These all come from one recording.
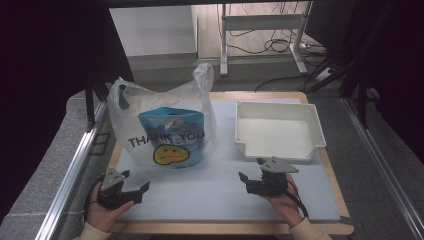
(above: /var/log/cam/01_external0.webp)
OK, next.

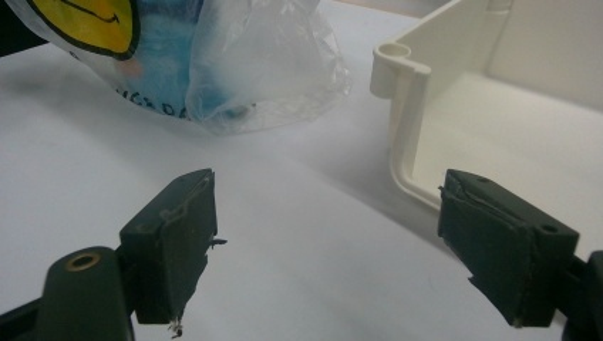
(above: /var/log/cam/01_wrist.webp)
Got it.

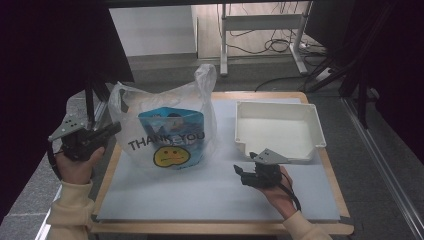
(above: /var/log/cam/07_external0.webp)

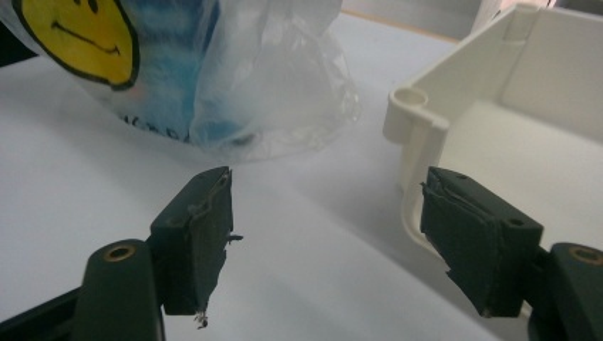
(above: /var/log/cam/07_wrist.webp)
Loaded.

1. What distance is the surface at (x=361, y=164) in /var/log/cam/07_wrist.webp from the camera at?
23.8 cm
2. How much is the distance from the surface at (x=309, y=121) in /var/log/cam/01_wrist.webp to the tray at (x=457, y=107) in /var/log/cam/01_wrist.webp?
12.6 cm
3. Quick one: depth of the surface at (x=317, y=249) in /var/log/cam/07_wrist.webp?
18.8 cm
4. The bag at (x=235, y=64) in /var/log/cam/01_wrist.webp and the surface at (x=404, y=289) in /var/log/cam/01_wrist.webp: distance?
17.0 cm
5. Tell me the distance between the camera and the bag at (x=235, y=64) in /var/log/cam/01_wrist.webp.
20.6 cm
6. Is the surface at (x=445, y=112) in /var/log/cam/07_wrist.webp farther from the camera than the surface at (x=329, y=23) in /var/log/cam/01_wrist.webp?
no
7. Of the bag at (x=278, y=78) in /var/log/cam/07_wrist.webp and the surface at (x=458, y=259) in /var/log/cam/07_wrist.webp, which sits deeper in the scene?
the bag at (x=278, y=78) in /var/log/cam/07_wrist.webp
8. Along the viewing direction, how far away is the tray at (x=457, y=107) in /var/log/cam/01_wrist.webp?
26.0 cm
